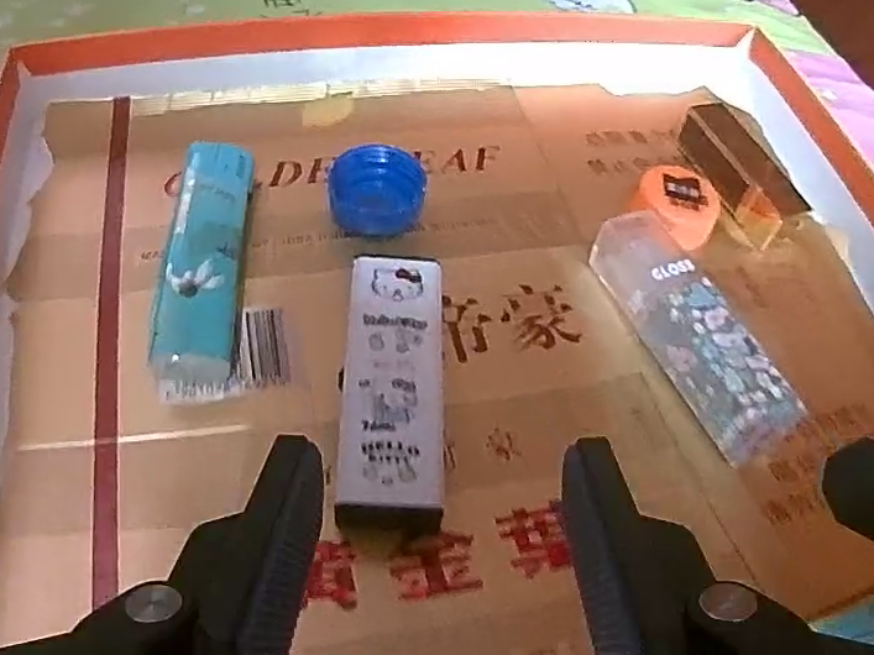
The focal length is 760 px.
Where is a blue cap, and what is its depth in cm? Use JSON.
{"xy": [375, 185], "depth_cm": 23.2}
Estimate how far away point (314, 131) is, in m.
0.262
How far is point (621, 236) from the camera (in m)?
0.223
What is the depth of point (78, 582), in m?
0.147
